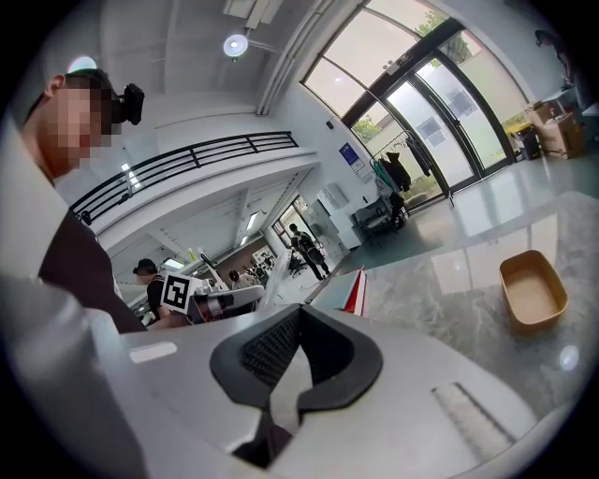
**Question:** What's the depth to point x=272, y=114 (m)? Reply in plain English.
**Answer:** Looking through the camera, point x=272, y=114 is about 3.434 m away.

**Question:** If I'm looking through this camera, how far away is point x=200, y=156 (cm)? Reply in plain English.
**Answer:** Point x=200, y=156 appears at a camera distance of 212.0 cm.

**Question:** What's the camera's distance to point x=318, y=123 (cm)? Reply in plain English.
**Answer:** Point x=318, y=123 sits 285.0 cm from the camera.

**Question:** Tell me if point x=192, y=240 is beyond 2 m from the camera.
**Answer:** Yes

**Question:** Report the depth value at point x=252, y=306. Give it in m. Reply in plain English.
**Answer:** The range from the camera to point x=252, y=306 is 0.237 m.

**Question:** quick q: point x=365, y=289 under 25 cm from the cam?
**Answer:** No

